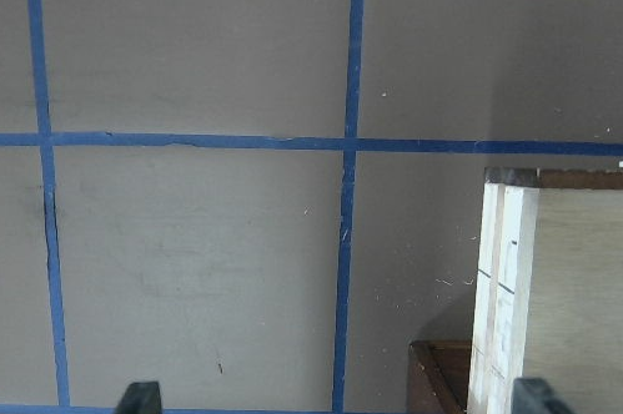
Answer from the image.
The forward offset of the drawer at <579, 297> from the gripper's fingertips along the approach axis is 19 cm.
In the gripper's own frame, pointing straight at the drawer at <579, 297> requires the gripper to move down.
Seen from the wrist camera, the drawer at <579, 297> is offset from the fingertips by 15 cm right.
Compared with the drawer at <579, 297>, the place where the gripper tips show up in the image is lower.
